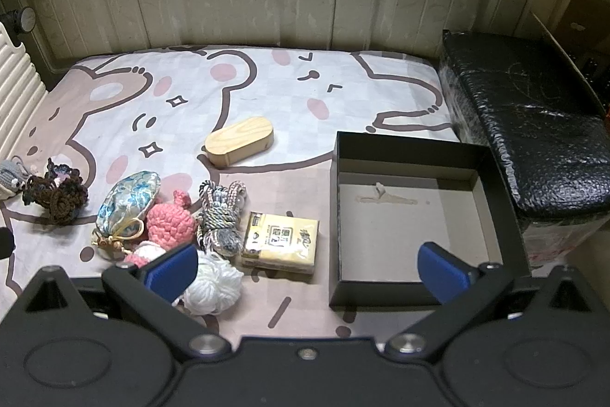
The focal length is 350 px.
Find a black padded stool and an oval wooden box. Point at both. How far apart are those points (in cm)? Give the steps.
Black padded stool: at (534, 117), depth: about 39.8 cm
Oval wooden box: at (240, 141), depth: about 42.1 cm
Offset across the image: about 39.5 cm
Depth offset = 42.1 - 39.8 = 2.3 cm
Total distance = sqrt(offset across the image^2 + depth offset^2) = sqrt(39.5^2 + 2.3^2) = 39.6 cm
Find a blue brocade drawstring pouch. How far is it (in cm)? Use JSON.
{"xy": [128, 203], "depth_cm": 31.8}
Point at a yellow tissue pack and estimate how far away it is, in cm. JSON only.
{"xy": [281, 243], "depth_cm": 33.9}
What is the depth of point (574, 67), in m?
0.404
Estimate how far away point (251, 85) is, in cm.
52.8
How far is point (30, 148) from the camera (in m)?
0.446
